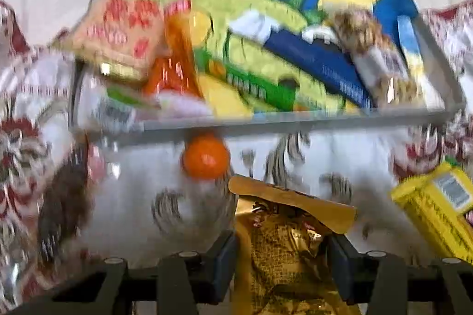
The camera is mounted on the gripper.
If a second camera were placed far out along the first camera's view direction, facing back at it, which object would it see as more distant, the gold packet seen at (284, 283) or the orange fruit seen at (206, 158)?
The gold packet.
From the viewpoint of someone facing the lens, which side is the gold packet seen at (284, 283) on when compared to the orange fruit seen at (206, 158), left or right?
Left.
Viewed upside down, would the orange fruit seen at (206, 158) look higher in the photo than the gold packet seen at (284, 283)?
No.
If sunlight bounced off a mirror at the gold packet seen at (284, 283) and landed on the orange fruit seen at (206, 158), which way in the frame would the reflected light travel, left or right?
Left.
